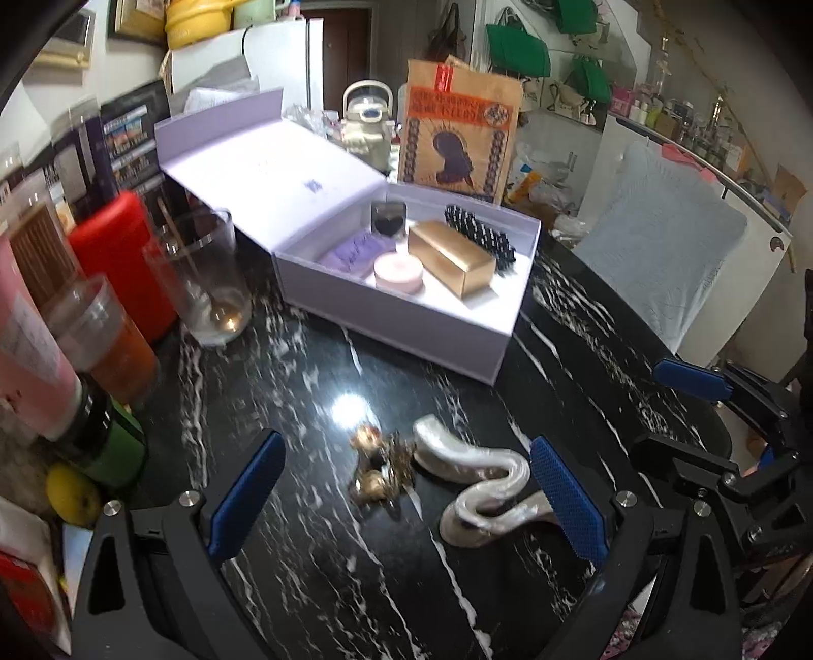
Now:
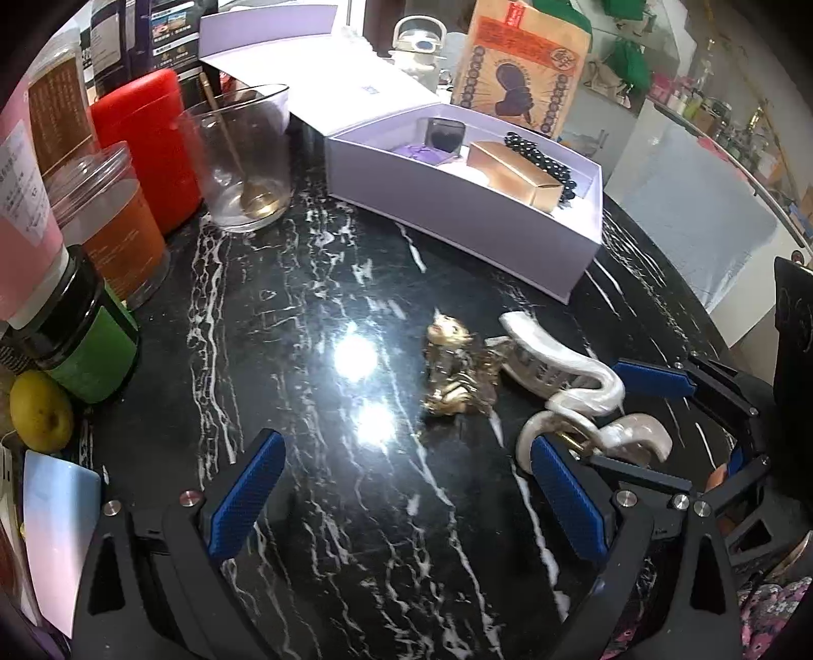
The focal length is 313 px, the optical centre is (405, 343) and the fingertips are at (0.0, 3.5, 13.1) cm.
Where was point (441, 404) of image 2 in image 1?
[363, 493]
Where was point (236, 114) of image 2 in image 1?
[194, 242]
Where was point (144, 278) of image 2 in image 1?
[142, 386]
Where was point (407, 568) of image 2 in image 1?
[349, 608]
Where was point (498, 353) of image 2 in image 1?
[412, 453]
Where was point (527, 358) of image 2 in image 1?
[437, 459]
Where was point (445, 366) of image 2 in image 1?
[365, 464]
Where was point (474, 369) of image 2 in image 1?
[392, 464]
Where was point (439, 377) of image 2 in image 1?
[361, 472]
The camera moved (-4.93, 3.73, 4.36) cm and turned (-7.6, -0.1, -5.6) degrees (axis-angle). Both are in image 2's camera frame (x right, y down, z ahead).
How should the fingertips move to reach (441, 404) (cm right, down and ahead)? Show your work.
In image 1: (363, 493)
Lens distortion: small
Corrected for the turn = (363, 493) rotated by (7.6, 0.1, 5.6) degrees = (354, 440)
Parallax in x = 354 − 441 = -87 px
Pixels from centre = 354 − 405 = -51 px
Depth = (focal length × move right − pixels from centre × move ahead) / parallax = (313 × (-4.93) − (-51) × 4.36) / (-87) = (-1543.09 − (-222.36)) / (-87) = -1320.73 / (-87) = 15.2 cm
Right of the camera = (x − centre x) × depth / focal length = (441 − 405) × 15.2 / 313 = 1.7 cm
Down from the camera = (y − centre y) × depth / focal length = (404 − 343) × 15.2 / 313 = 3.0 cm
Offset = (right, down, depth) − fingertips = (1.7, 3.0, 15.2) − (0.0, 3.5, 13.1) = (1.7, -0.5, 2.1) cm
Between the fingers? no
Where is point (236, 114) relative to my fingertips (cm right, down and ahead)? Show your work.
In image 1: (194, 242)
Lens distortion: too large to triangulate
Depth by eye ≈ 13.2 cm
Right of the camera ≈ -10.4 cm
Down from the camera ≈ -14.1 cm
Offset = (right, down, depth) − fingertips = (-10.4, -14.1, 13.2) − (0.0, 3.5, 13.1) = (-10.4, -17.6, 0.1) cm
Between the fingers? no
